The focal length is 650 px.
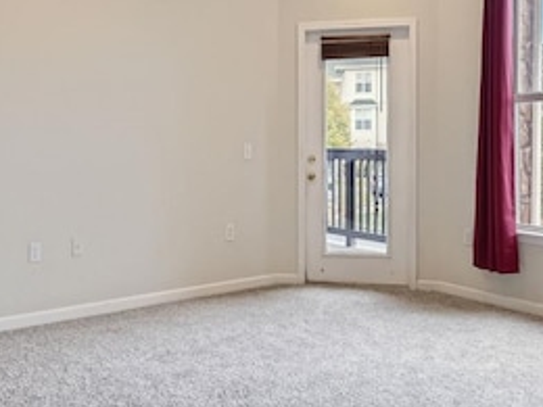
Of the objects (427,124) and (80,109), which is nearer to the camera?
(80,109)

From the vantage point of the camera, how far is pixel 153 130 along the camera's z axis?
14.5ft

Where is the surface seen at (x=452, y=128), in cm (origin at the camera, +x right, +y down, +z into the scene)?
(132, -56, 481)

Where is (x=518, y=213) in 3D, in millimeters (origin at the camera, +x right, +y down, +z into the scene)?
(1690, 58, 4554)

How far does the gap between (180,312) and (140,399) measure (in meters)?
1.45

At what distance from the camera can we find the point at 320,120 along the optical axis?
5.12 meters

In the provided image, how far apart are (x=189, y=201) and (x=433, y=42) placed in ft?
7.14

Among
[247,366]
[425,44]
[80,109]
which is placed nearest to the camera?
[247,366]

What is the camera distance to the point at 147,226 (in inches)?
175

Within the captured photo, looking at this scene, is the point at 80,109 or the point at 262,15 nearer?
the point at 80,109

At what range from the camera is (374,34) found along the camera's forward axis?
496cm

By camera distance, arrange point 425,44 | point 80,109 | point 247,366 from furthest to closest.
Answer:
point 425,44 → point 80,109 → point 247,366

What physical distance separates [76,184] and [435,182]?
260cm

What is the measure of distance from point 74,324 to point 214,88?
1.91m

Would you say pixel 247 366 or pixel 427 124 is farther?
pixel 427 124

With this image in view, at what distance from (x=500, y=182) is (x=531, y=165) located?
0.29 metres

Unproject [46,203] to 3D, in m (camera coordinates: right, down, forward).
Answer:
(-1.40, -0.01, 3.98)

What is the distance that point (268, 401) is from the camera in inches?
113

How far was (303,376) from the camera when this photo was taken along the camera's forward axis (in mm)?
3195

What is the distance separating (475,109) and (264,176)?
161cm

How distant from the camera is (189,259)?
4.68 meters

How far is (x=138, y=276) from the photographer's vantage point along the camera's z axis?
4.43m

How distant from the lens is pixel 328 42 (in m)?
5.05
